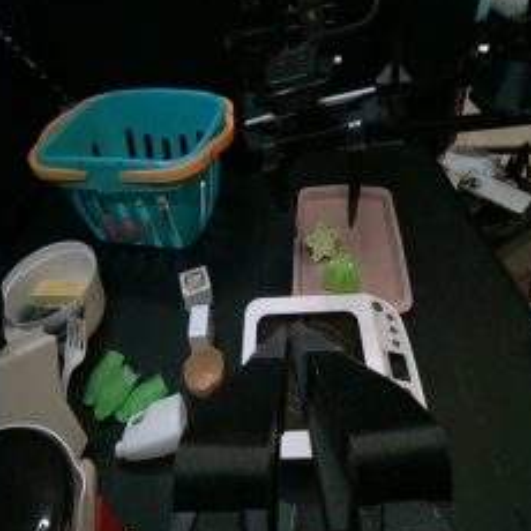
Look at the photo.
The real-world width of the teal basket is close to 23.8 cm.
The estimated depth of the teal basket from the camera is 57.4 cm.
